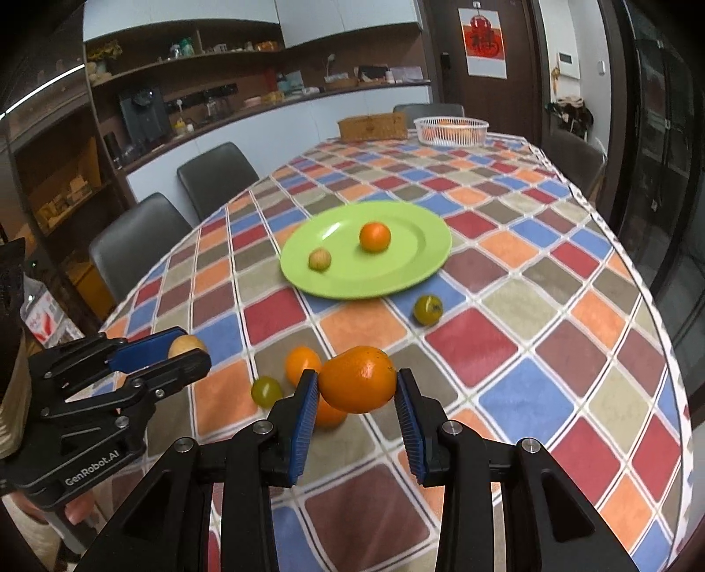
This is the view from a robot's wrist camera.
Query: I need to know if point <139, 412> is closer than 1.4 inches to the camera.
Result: no
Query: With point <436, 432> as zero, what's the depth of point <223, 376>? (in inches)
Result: 6.6
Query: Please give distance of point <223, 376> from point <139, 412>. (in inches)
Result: 6.6
